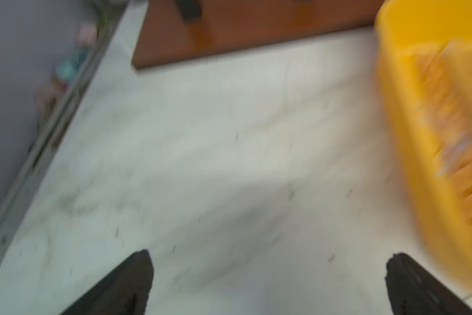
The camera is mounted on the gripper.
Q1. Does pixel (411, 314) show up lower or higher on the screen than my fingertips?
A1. lower

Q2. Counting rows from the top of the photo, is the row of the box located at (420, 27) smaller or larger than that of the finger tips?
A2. smaller

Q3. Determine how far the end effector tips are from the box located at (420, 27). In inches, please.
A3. 11.6

